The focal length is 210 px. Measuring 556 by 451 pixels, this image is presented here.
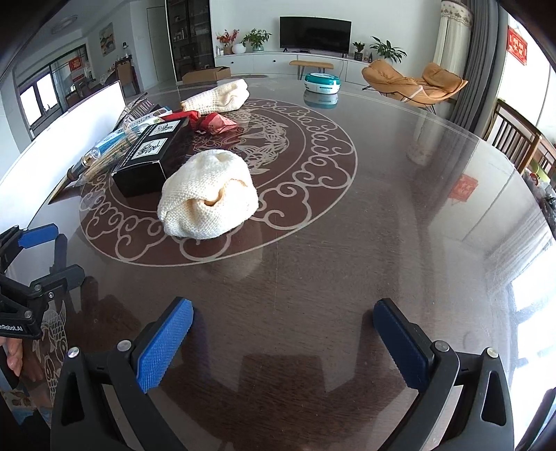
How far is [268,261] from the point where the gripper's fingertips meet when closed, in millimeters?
24

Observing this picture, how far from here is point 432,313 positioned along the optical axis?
0.108 meters

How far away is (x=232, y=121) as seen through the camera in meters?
0.237

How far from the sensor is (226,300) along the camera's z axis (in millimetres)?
118

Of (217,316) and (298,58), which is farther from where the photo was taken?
(298,58)

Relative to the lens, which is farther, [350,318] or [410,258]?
[410,258]

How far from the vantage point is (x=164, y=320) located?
0.082 meters

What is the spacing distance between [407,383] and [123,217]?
0.770ft

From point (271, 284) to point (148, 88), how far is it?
5.001 metres

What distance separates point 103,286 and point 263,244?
0.426 ft

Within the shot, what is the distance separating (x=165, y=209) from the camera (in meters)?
0.105

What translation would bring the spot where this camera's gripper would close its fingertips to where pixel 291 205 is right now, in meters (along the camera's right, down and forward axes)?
(0.006, -0.061, 0.032)

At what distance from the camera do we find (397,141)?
238 millimetres

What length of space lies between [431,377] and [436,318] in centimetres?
7.8

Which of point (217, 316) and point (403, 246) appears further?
point (403, 246)

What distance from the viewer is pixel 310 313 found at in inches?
4.49

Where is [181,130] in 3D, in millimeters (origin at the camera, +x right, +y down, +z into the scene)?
(-107, -114, 188)

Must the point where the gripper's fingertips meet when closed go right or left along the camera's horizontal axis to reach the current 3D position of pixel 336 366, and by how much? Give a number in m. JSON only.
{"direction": "right", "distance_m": 0.028}

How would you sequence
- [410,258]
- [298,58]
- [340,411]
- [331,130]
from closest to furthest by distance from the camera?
1. [340,411]
2. [410,258]
3. [331,130]
4. [298,58]

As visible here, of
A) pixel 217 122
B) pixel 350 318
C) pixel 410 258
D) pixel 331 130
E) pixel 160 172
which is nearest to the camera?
pixel 350 318

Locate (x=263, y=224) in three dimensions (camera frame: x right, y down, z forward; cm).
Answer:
(-1.3, -1.0, 15.1)

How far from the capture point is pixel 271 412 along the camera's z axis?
8.1cm

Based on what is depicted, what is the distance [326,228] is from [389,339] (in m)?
0.087

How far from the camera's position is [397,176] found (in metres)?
0.189

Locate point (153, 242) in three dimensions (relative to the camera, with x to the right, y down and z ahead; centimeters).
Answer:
(-9.7, 0.4, 14.2)

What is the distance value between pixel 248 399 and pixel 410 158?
0.924 ft

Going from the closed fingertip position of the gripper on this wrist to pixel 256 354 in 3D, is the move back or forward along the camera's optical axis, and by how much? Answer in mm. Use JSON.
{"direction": "back", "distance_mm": 29}
